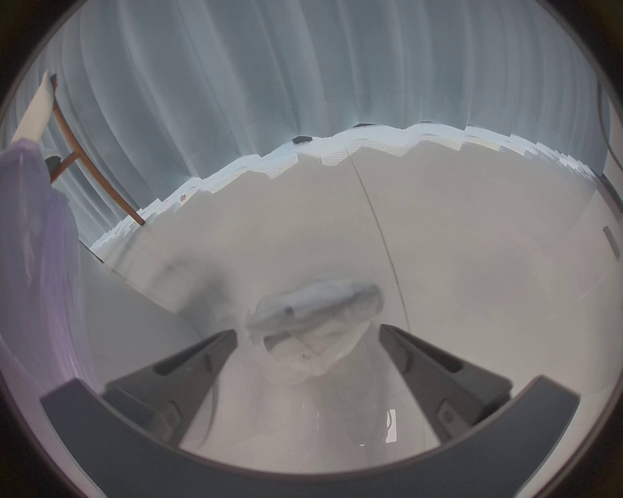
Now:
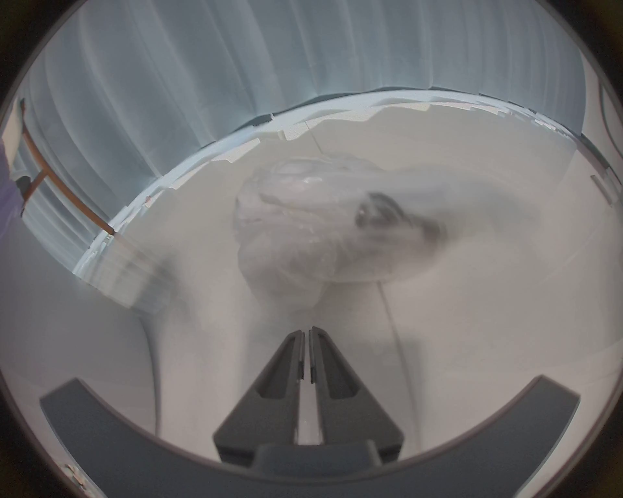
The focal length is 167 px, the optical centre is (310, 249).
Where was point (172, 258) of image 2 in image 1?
[227, 273]
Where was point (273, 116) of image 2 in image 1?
[314, 137]
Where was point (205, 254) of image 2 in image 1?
[265, 277]
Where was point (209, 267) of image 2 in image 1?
[270, 290]
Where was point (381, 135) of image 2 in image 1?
[419, 180]
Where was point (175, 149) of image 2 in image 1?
[216, 155]
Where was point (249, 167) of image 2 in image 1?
[298, 194]
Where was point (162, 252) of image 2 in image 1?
[214, 265]
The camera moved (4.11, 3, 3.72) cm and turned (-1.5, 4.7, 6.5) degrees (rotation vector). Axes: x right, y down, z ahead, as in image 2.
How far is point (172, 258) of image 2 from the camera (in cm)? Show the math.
In image 1: (227, 273)
Lens distortion: too large to triangulate
Depth by eye ~ 16.5 cm
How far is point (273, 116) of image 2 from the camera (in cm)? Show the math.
In image 1: (314, 137)
Lens distortion: too large to triangulate
Depth by eye ~ 35.2 cm
